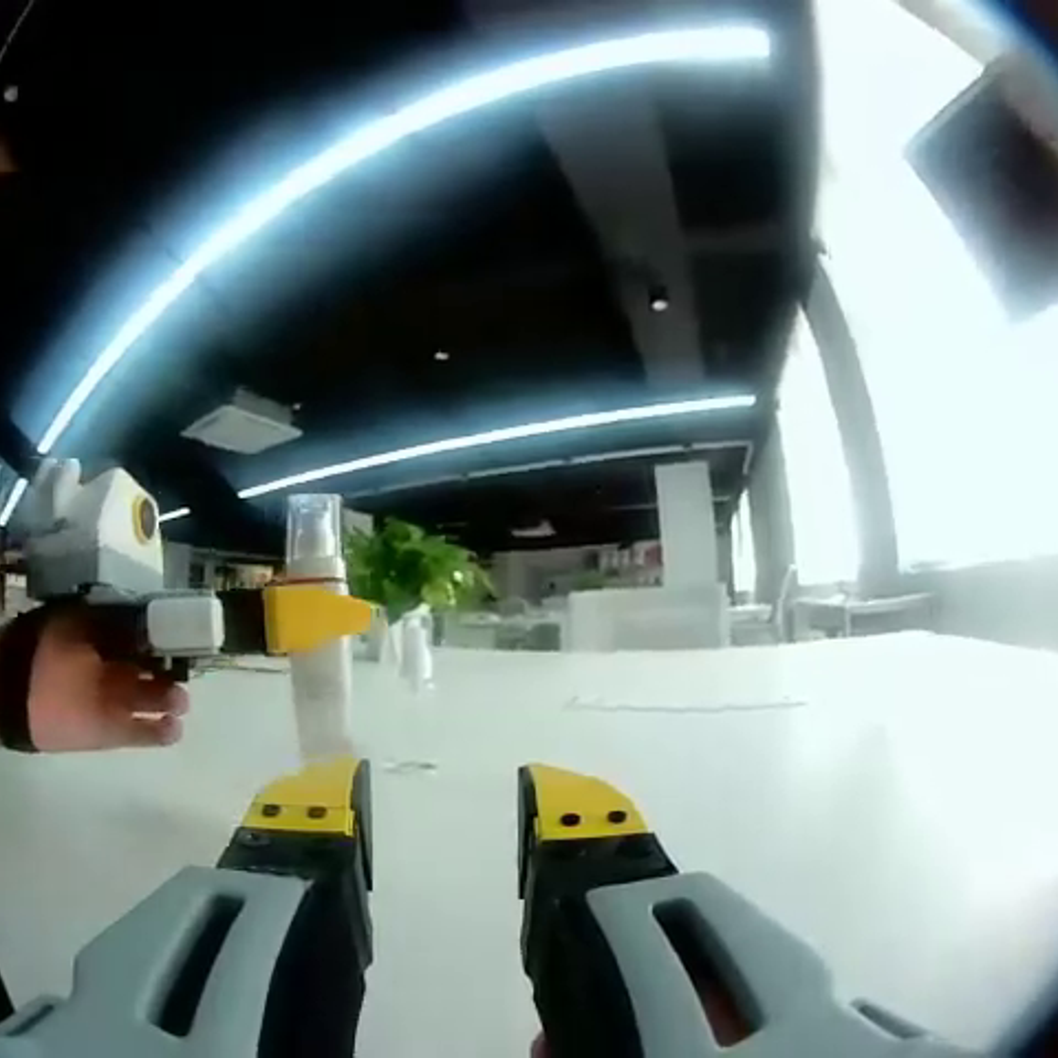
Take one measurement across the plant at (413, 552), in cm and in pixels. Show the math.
Actual size ≈ 16.5 cm
Edges: (407, 523), (423, 601)
Size in pixels = √((423 - 407)² + (601 - 523)²) = 80 px
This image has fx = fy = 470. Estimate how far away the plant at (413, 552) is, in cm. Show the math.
Depth = focal length · actual size / size in pixels = 470 · 16.5 / 80 = 96.9 cm
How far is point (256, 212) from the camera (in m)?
1.605
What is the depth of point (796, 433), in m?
2.894
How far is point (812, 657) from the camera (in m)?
0.664
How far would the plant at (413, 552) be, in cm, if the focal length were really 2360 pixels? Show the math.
Depth = focal length · actual size / size in pixels = 2360 · 16.5 / 80 = 486.8 cm
